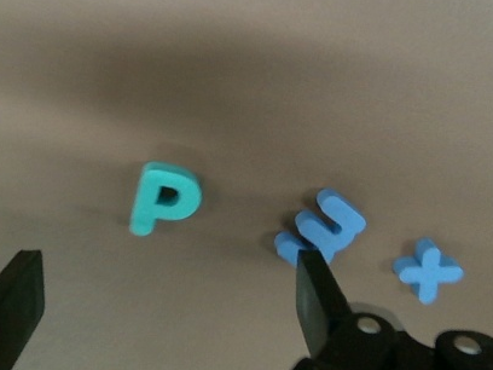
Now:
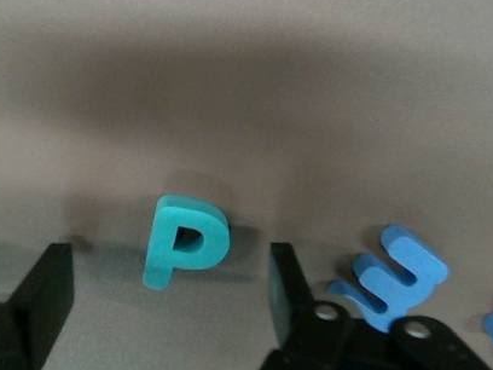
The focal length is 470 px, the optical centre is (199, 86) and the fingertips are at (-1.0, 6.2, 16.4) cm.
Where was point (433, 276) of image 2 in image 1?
[354, 227]
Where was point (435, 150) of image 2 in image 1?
[359, 131]
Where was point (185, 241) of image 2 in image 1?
[165, 197]
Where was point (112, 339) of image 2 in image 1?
[103, 276]
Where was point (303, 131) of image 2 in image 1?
[259, 113]
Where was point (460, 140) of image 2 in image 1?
[378, 124]
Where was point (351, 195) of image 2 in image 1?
[294, 163]
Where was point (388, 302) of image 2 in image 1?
[320, 248]
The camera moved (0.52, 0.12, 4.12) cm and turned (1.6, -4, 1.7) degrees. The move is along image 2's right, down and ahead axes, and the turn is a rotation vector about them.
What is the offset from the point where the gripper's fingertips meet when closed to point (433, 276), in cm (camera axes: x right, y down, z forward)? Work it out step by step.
Same point in image 1: (354, 227)
Lens distortion: small
Corrected for the turn = (354, 227) rotated by (-1.6, 4, -1.7) degrees = (397, 240)
Disparity in x = 397 − 433 = -36 px
Pixels from centre = 397 − 199 = 198 px
Depth = (focal length × move right − pixels from centre × move ahead) / disparity = (470 × 0.52 − 198 × 4.12) / (-36) = (244.4 − 815.76) / (-36) = -571.36 / (-36) = 15.9 cm
Right of the camera = (x − centre x) × depth / focal length = (433 − 199) × 15.9 / 470 = 7.9 cm
Down from the camera = (y − centre y) × depth / focal length = (276 − 86) × 15.9 / 470 = 6.4 cm
From the fingertips = (right, down, depth) − fingertips = (7.9, 6.4, 15.9) − (-1.0, 6.2, 16.4) = (8.9, 0.2, -0.5) cm
Between the fingers? no
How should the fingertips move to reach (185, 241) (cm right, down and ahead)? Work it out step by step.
Same point in image 1: (165, 197)
Lens distortion: small
Corrected for the turn = (165, 197) rotated by (-1.6, 4, -1.7) degrees = (201, 211)
Disparity in y = 211 − 241 = -30 px
Pixels from centre = 211 − 86 = 125 px
Depth = (focal length × move down − pixels from centre × move ahead) / disparity = (470 × 0.12 − 125 × 4.12) / (-30) = (56.4 − 515) / (-30) = -458.6 / (-30) = 15.3 cm
Right of the camera = (x − centre x) × depth / focal length = (185 − 199) × 15.3 / 470 = -0.5 cm
Down from the camera = (y − centre y) × depth / focal length = (241 − 86) × 15.3 / 470 = 5.0 cm
From the fingertips = (right, down, depth) − fingertips = (-0.5, 5.0, 15.3) − (-1.0, 6.2, 16.4) = (0.5, -1.2, -1.1) cm
Between the fingers? maybe
